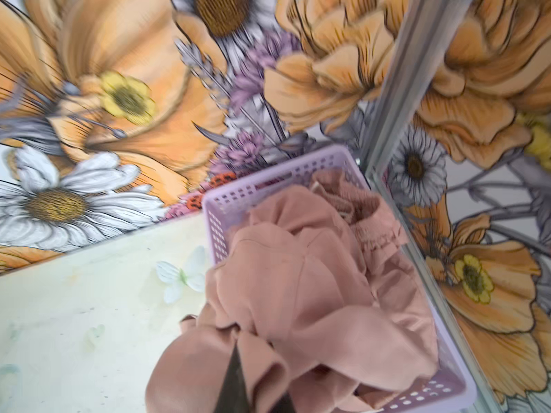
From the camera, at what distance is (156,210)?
0.455 metres

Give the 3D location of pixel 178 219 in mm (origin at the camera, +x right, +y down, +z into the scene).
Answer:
(-207, 28, 472)

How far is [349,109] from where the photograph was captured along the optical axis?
38.0 cm

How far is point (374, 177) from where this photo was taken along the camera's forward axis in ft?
1.627

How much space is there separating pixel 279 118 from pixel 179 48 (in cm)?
15.7

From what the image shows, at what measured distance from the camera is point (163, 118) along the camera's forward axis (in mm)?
294

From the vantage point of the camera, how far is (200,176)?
0.406 m

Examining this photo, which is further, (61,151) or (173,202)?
(173,202)

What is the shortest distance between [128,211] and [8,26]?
11.77 inches

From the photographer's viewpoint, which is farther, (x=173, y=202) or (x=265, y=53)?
(x=173, y=202)

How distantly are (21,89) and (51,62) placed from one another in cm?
4.9

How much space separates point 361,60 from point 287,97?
98 millimetres

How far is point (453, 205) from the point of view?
0.342 meters

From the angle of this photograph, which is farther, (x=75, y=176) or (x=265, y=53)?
(x=75, y=176)

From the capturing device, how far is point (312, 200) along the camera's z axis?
0.334 m

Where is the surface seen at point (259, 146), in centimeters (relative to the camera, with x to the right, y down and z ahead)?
(-2.9, -9.2, 38.9)

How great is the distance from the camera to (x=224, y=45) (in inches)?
9.81
